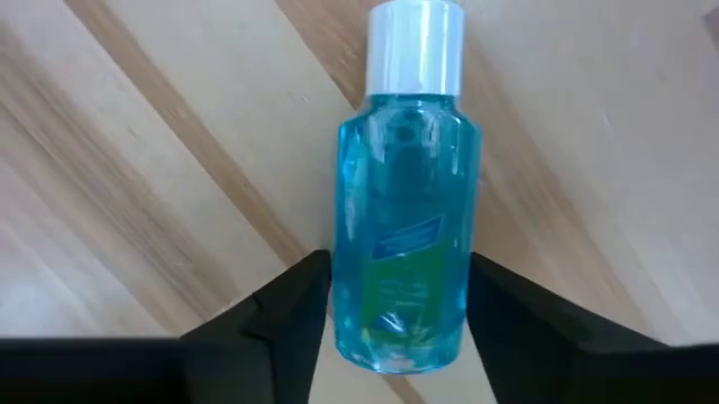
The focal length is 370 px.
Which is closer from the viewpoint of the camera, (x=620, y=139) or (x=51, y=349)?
(x=51, y=349)

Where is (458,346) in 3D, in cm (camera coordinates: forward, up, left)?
(9.4, -3.7, -2.6)

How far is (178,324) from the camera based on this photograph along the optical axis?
104mm

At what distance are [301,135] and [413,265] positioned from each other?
0.144ft

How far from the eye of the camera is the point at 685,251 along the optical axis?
10.7cm

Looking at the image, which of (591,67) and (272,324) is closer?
(272,324)

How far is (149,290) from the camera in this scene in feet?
0.33

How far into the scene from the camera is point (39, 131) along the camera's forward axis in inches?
3.61

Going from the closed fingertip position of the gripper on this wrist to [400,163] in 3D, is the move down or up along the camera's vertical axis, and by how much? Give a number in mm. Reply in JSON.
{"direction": "up", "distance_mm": 28}

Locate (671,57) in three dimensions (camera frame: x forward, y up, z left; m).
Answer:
(0.096, 0.039, -0.082)

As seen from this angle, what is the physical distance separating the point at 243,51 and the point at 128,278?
70 millimetres

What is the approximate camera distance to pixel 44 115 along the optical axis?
91mm

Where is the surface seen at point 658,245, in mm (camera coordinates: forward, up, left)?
(107, -12, -88)

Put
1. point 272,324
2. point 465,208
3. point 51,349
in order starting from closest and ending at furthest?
point 51,349 < point 272,324 < point 465,208

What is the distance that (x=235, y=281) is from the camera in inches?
4.03

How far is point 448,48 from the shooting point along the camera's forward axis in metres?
0.08

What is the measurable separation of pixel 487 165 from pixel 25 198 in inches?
4.84

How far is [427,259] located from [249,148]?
0.05 meters

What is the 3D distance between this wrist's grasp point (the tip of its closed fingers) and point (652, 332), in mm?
84

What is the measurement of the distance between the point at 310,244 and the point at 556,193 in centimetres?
7.0

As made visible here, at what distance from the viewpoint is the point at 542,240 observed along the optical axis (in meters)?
0.10

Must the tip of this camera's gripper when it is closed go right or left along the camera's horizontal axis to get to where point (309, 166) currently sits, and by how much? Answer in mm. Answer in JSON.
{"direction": "left", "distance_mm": 24}

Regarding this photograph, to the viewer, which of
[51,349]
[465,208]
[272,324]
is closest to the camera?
[51,349]

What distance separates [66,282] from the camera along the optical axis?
3.94 inches

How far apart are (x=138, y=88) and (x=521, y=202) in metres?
0.11

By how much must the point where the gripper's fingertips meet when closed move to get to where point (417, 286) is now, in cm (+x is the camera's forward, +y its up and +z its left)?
(-2.3, -0.1, -0.3)

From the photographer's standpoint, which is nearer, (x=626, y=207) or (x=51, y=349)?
(x=51, y=349)
